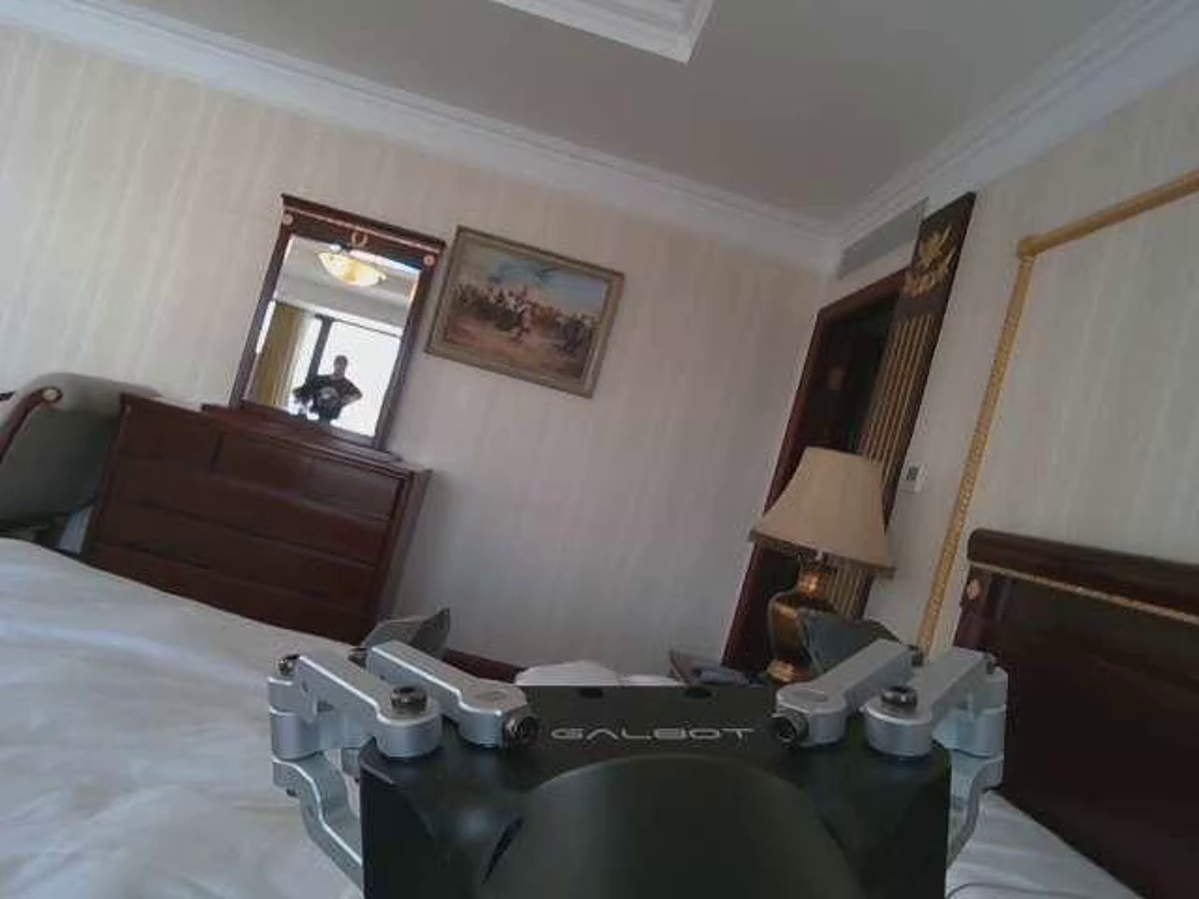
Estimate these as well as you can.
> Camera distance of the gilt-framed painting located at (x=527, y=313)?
around 3445 millimetres
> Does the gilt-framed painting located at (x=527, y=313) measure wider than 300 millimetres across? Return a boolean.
true
